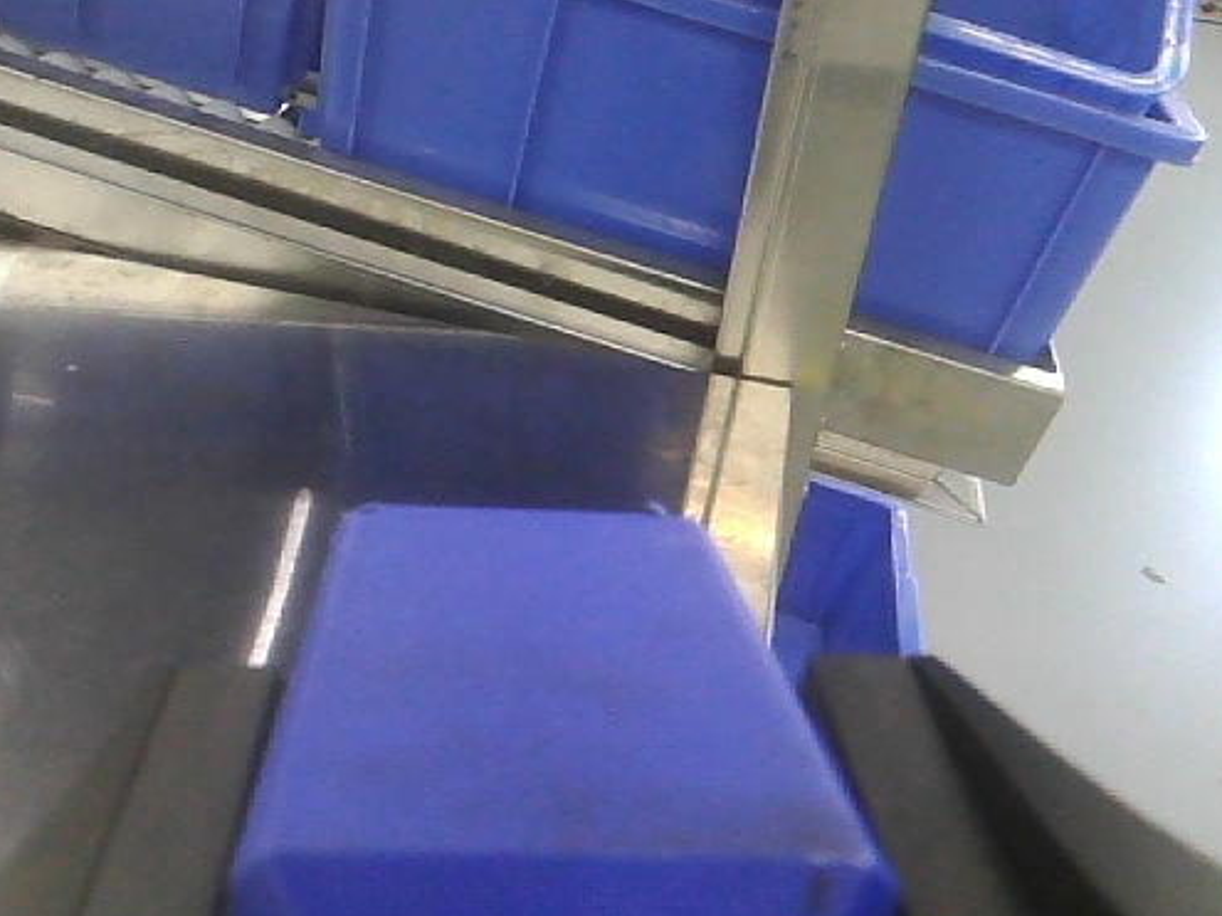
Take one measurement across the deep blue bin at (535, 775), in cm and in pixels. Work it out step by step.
Physical span ≈ 3.8 cm
Endpoints: (262, 775), (835, 775)
Span in pixels = 835 - 262 = 573 px
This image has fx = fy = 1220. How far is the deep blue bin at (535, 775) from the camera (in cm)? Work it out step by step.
Distance from the camera = focal length * physical span / span in pixels = 1220 * 3.8 / 573 = 8.1 cm
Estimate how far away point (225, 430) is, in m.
0.563
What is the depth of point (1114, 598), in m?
1.785
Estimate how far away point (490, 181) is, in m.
0.707
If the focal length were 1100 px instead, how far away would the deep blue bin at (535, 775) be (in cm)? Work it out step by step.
Distance from the camera = focal length * physical span / span in pixels = 1100 * 3.8 / 573 = 7.3 cm
